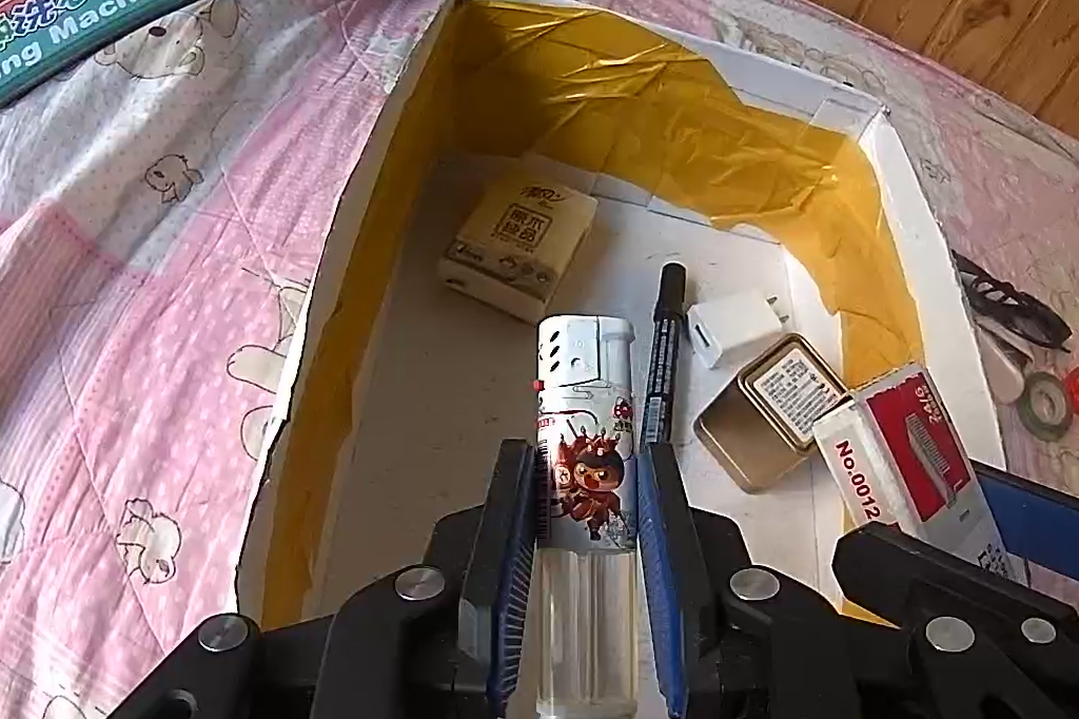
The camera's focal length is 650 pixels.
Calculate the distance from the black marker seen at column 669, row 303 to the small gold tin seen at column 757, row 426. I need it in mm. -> Approx. 88 millimetres
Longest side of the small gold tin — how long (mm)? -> Approx. 67 millimetres
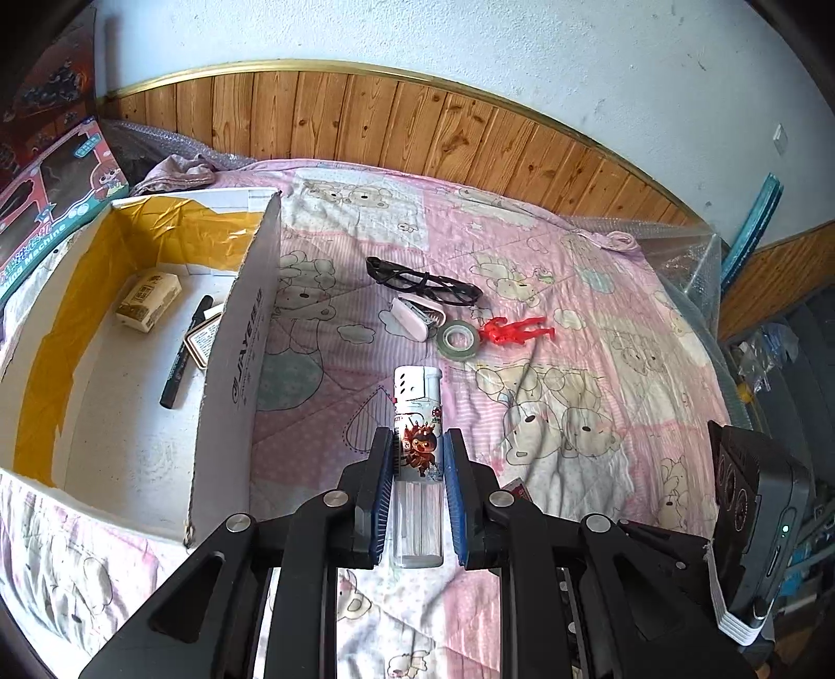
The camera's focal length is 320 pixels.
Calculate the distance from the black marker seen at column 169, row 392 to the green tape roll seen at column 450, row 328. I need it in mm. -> Approx. 304 millimetres
